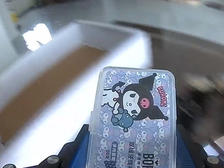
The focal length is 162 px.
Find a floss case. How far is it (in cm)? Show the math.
Location: (132, 131)
Edges: (89, 125), (176, 132)
Span in pixels = sqrt((176 - 89)^2 + (132 - 125)^2) = 87 px
Actual span ≈ 6.1 cm
Depth = focal length * actual span / span in pixels = 162 * 6.1 / 87 = 11.4 cm
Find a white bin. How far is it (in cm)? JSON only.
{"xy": [66, 74], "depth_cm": 49.7}
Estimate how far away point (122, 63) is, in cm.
37.4
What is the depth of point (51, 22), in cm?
276.5
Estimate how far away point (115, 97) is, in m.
0.12
